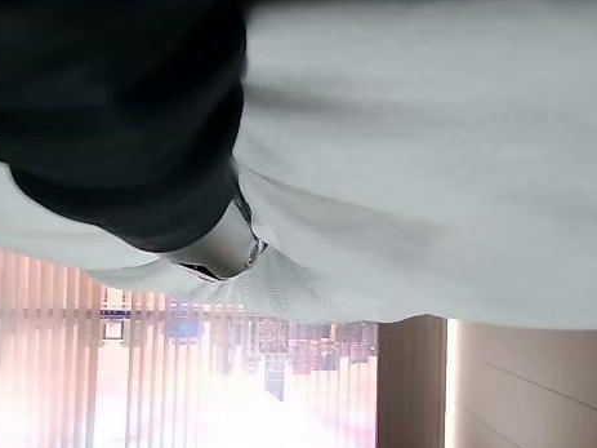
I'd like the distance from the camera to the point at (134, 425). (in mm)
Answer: 1489 millimetres
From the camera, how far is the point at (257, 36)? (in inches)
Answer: 3.5 inches
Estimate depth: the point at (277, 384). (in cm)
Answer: 160.8 centimetres
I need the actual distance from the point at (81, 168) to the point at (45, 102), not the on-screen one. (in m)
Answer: 0.015 metres
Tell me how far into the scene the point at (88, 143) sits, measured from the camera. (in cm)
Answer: 7.3 centimetres
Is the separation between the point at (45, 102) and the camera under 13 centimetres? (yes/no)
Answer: yes
